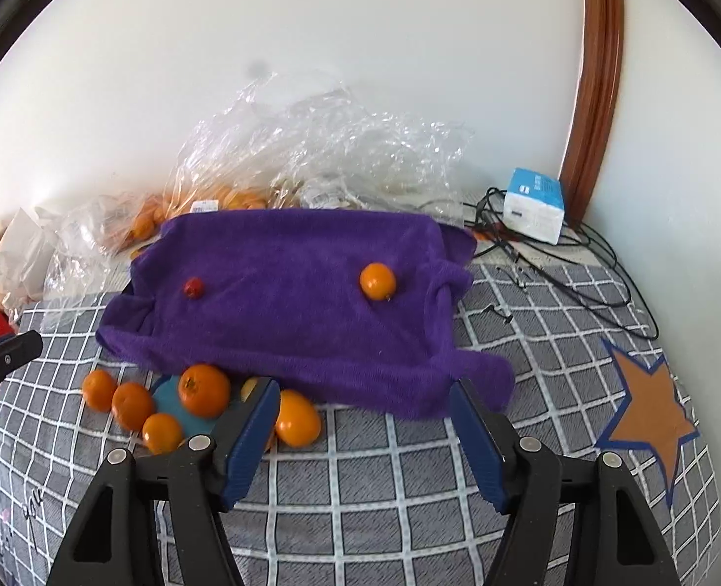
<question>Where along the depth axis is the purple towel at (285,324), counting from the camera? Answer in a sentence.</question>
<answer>Measured from the camera, the purple towel at (285,324) is 262 millimetres away.</answer>
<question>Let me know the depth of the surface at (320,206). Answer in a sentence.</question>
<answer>The camera is separated from the surface at (320,206) by 363 millimetres.</answer>
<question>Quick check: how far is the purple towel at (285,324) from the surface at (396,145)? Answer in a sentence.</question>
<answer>The 3D distance between the purple towel at (285,324) and the surface at (396,145) comes to 270 millimetres.</answer>
